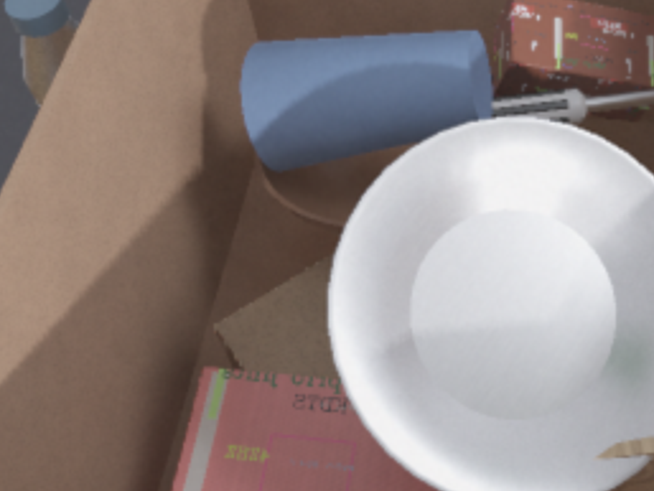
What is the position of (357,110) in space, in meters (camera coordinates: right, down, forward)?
(0.015, -0.063, 0.453)

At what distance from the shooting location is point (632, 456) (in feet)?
1.20

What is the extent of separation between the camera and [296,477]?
0.43 m

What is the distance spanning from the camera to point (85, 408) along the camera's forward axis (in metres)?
0.44

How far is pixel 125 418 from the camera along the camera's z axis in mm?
479

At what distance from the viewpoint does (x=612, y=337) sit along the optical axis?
0.39 meters

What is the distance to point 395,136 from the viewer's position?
0.46 metres

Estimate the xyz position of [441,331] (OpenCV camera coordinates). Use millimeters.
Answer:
(47, 36, 387)

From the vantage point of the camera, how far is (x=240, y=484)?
0.44 metres

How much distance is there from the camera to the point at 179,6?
0.51m

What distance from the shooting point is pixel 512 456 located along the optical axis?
1.224ft
